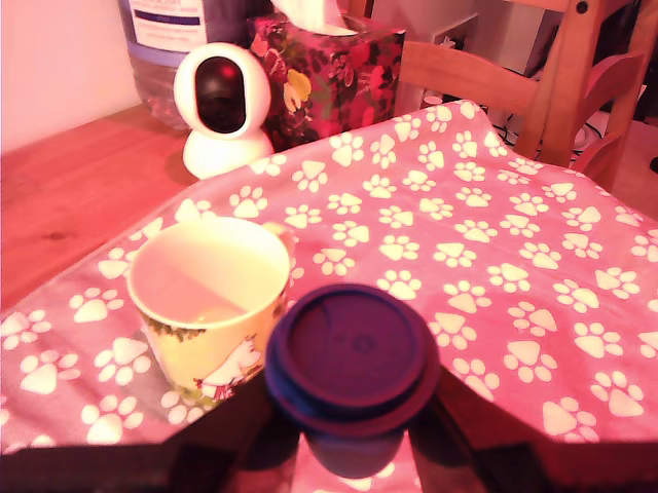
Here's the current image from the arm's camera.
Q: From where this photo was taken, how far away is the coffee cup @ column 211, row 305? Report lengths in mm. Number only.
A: 306
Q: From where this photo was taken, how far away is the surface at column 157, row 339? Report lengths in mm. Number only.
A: 230
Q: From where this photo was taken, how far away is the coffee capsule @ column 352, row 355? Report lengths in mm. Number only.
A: 85
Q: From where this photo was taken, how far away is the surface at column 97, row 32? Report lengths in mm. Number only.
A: 477
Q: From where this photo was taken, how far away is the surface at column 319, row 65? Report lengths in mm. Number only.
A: 392
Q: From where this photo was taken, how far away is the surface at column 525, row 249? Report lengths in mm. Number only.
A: 392
